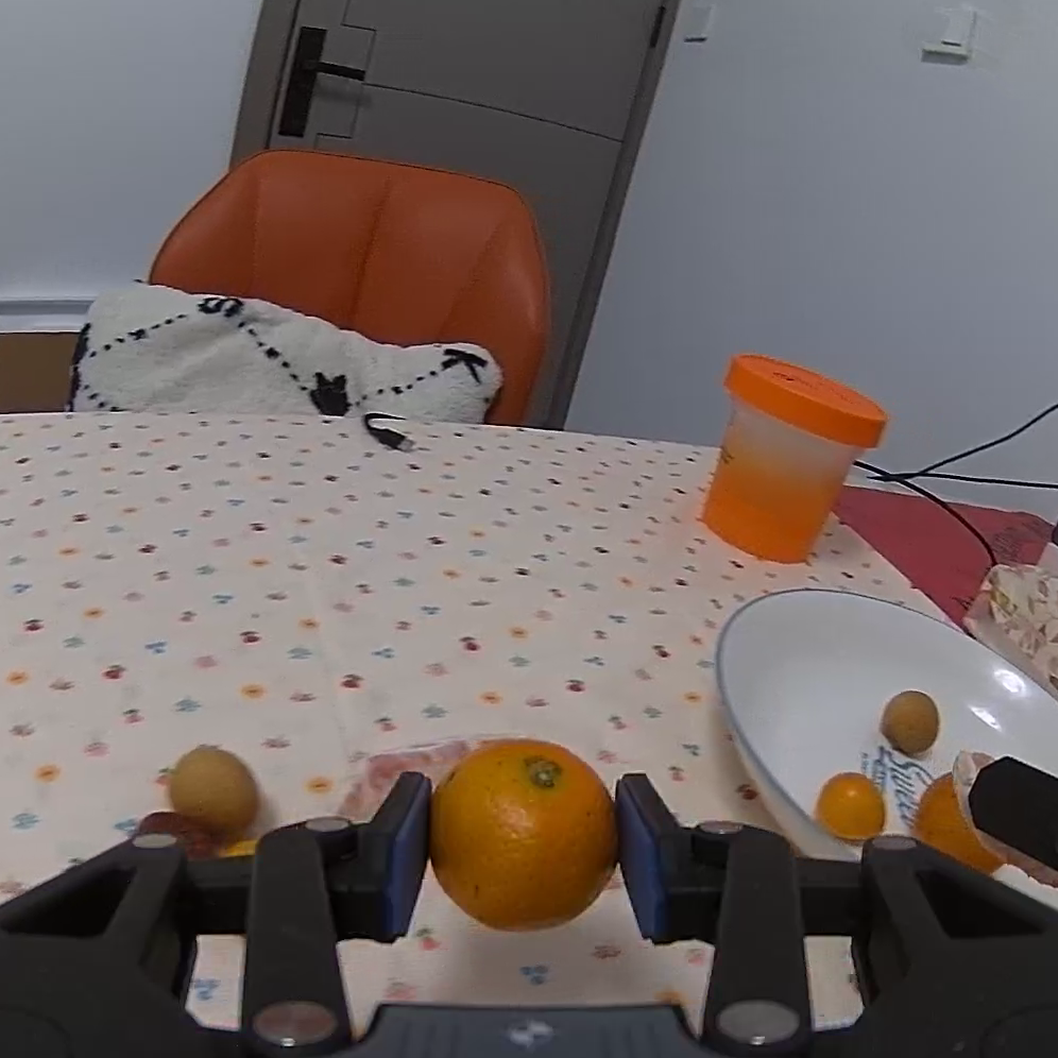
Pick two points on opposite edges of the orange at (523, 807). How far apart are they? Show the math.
Actual size ~ 3.6 cm
Edge pixels: (519, 932), (526, 739)
Size in pixels = sqrt((526 - 519)**2 + (932 - 739)**2) = 193 px
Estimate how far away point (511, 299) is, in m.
0.816
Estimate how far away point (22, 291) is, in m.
1.257
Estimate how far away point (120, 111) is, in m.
1.143
